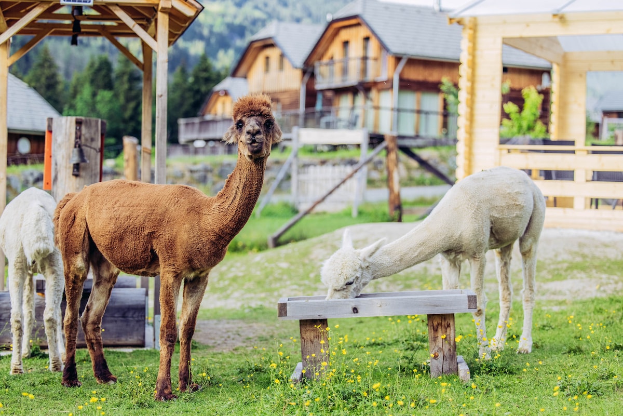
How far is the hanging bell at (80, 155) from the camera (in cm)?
825.0
